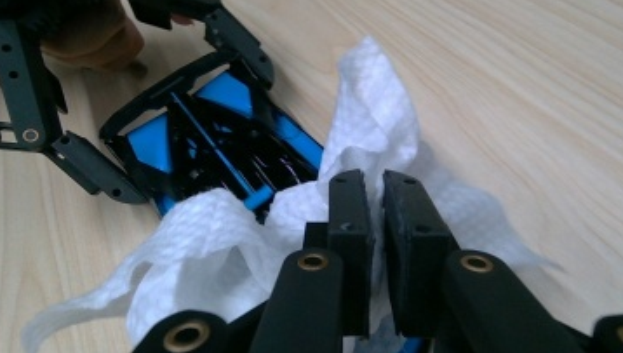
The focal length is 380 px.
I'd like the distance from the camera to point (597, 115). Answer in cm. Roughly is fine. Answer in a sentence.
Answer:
I'd estimate 14 centimetres.
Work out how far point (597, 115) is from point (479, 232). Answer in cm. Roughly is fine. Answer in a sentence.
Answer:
My estimate is 10 centimetres.
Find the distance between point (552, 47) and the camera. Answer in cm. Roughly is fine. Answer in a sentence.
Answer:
Point (552, 47) sits about 17 centimetres away.
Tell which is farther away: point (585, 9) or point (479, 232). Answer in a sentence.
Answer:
Point (585, 9), it's more distant.
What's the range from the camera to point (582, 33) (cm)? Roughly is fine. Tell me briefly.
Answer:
Depth: 17 centimetres.
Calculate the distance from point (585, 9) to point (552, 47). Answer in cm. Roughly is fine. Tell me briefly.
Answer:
Roughly 3 centimetres in a straight line.
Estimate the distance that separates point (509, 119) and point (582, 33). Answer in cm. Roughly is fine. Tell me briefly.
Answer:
Around 6 centimetres.
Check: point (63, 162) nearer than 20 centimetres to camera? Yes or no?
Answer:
Yes.
